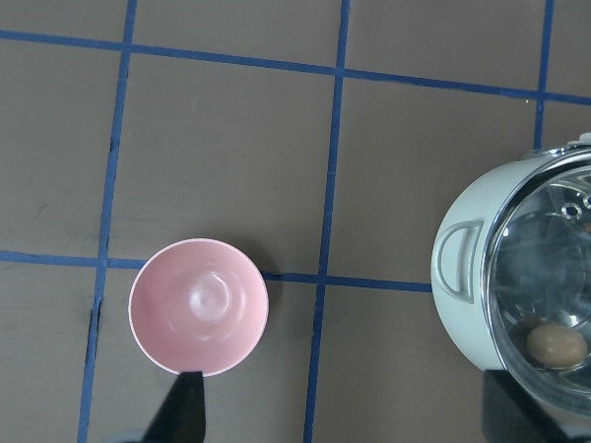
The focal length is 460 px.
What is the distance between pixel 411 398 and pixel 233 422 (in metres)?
0.198

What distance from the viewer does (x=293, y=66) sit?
1.702 feet

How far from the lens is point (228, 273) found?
493 mm

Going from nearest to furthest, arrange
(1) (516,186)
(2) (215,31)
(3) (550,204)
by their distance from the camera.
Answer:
(1) (516,186), (3) (550,204), (2) (215,31)

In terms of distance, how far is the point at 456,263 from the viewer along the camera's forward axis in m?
0.414

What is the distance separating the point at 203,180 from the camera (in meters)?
0.509

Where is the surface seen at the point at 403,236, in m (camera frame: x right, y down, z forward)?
(0.123, 0.017, 0.517)

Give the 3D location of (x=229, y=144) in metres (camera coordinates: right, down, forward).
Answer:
(-0.073, -0.087, 0.512)

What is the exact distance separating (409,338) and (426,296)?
0.051 metres

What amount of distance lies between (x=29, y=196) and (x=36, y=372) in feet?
0.619

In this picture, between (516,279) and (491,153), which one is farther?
(491,153)

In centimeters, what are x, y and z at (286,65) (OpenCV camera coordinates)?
(-1.1, -17.8, 51.8)

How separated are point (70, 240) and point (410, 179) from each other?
0.382 metres

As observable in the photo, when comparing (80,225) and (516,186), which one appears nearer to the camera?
(516,186)

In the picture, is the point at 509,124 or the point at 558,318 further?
the point at 509,124

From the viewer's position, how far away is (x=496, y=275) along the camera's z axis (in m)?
0.476

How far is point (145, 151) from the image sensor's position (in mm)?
507

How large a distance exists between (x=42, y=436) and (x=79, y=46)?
1.389ft

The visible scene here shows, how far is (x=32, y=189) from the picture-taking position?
499mm

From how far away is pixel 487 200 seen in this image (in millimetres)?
418

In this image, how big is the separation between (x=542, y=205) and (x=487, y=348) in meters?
0.176

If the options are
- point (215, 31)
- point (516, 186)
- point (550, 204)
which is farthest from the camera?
point (215, 31)

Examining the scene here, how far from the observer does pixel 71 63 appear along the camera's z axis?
506 millimetres
